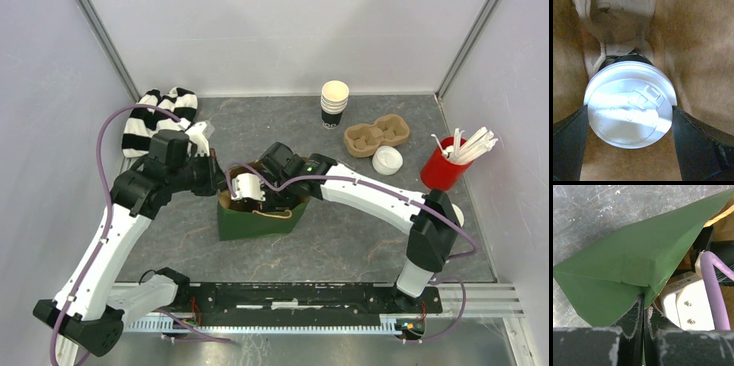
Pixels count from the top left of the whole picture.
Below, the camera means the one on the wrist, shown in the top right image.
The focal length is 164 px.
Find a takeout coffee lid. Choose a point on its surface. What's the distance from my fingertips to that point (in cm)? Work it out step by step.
Where the fingertips would meet: pixel (630, 109), depth ≈ 15.0 cm
Takeout coffee lid: pixel (629, 105), depth ≈ 14.4 cm
Ahead = object depth − fingertip depth = 14.4 − 15.0 = -0.6 cm
Right of the fingertips ≈ -0.1 cm
Down from the fingertips ≈ -0.4 cm
Total distance = √(ahead² + right² + down²) = √((-0.6)² + (-0.1)² + (-0.4)²) = 0.7 cm
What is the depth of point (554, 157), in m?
0.080
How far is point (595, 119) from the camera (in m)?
0.148
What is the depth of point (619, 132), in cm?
15.4
